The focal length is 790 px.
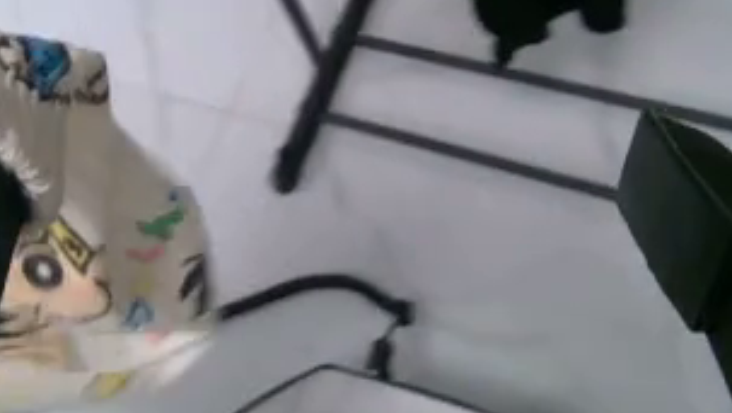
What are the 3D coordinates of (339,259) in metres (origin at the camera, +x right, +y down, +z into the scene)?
(-0.043, 0.077, 1.182)

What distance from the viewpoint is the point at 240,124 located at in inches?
50.24

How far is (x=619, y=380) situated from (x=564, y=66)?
458 mm

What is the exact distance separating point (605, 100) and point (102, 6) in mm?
892

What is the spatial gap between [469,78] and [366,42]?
18.2 centimetres

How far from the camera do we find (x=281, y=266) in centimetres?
119.6

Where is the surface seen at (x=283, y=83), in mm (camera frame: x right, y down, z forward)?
(-138, -206, 1281)

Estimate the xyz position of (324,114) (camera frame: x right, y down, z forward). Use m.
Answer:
(-0.068, -0.150, 1.251)

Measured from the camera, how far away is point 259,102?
128.0 cm

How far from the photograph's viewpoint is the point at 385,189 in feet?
3.933

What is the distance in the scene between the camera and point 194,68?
1322 mm

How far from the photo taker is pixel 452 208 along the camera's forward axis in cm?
117.1

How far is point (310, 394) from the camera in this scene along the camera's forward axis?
880mm

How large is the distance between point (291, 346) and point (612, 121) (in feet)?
1.864

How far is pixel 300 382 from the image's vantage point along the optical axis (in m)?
0.892

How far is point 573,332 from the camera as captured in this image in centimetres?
109.2

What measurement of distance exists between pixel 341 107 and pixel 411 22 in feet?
0.589

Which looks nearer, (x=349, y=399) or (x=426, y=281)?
(x=349, y=399)

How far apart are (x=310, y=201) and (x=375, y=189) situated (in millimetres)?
103

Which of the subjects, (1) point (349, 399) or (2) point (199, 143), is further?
(2) point (199, 143)
